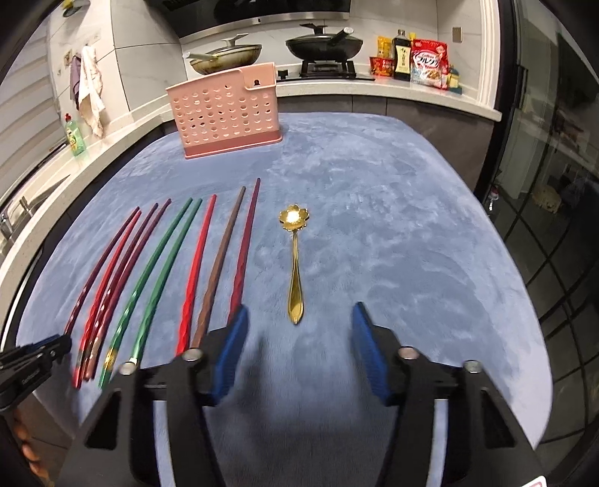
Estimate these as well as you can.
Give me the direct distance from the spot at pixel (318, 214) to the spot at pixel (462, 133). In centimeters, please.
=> 85.7 centimeters
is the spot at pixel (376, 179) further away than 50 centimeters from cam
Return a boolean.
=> false
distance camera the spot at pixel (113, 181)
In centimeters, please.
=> I'd estimate 36.7 centimeters.
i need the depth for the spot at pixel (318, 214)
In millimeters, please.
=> Roughly 230 millimeters from the viewpoint.
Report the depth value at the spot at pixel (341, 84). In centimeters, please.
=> Estimated at 57.5 centimeters.
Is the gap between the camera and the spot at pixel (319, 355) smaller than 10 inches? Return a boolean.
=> true
